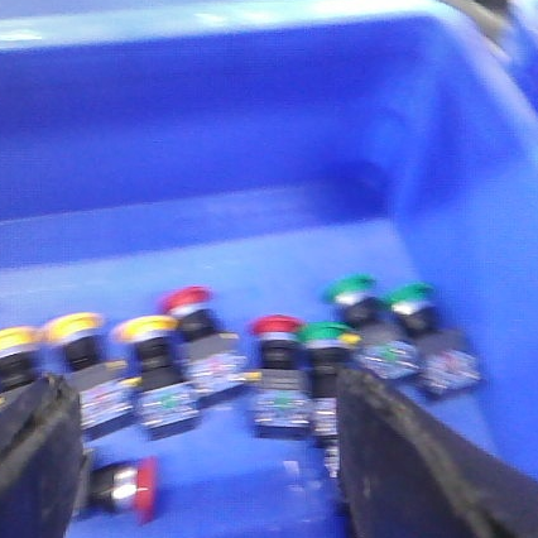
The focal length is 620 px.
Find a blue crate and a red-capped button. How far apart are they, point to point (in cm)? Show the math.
Blue crate: at (263, 148), depth ≈ 47.0 cm
Red-capped button: at (187, 296), depth ≈ 42.5 cm
Difference in the image plane ≈ 12.4 cm
Depth difference = 47.0 - 42.5 = 4.5 cm
Distance = √(difference in the image plane² + depth difference²) = √(12.4² + 4.5²) = 13.2 cm
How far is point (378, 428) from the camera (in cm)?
9.9
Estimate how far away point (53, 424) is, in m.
0.106
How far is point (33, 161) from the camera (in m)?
0.430
